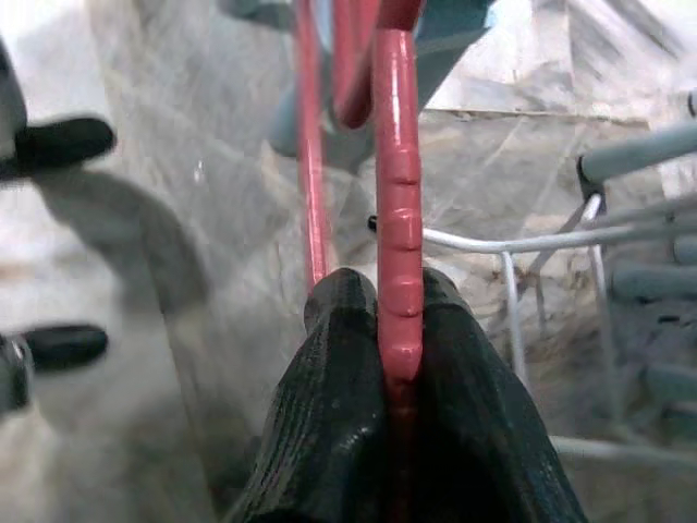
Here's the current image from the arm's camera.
[request] The surface at x=127, y=356 or the surface at x=621, y=20, which one's closer?
[reply] the surface at x=127, y=356
[request] The surface at x=583, y=134 or the surface at x=441, y=230, which one's closer?
[reply] the surface at x=441, y=230
[request] The surface at x=161, y=390 or the surface at x=566, y=58, which one's closer?
[reply] the surface at x=161, y=390
[request] Would you say the surface at x=258, y=388 lies more than 130 centimetres from where the camera is?
[reply] no
[request] How far are the surface at x=583, y=134 and the surface at x=258, y=388 from each other (cm)?
[reply] about 90.2 centimetres
[request] How far is the surface at x=441, y=230 from the surface at x=161, y=390 (cm)?
[reply] about 57.1 centimetres
